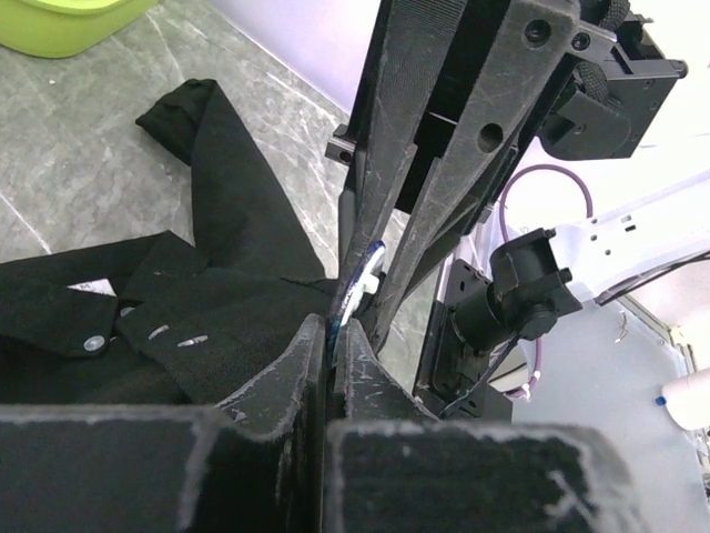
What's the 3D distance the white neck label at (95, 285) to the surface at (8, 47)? They're about 0.242 meters apart.
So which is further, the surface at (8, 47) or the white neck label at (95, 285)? The surface at (8, 47), I'd say.
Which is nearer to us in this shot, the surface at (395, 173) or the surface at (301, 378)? The surface at (301, 378) sits closer.
